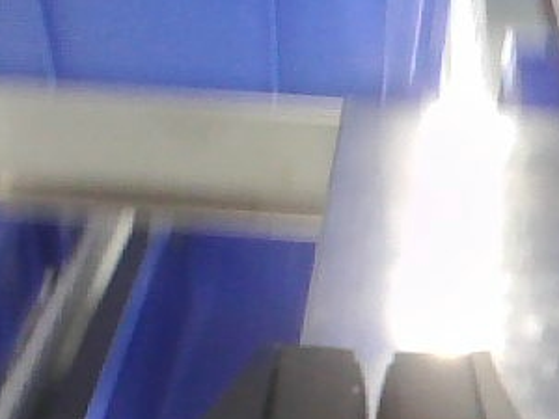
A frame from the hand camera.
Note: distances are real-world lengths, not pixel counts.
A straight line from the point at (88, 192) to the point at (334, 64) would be 0.192 meters long.
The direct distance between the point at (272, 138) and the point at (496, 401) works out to 0.482 meters.
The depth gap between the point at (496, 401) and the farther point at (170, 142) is 0.488 meters.
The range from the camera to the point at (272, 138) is 0.581 meters.
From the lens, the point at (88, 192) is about 0.627 meters away.
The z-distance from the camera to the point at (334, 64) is 0.547 meters.
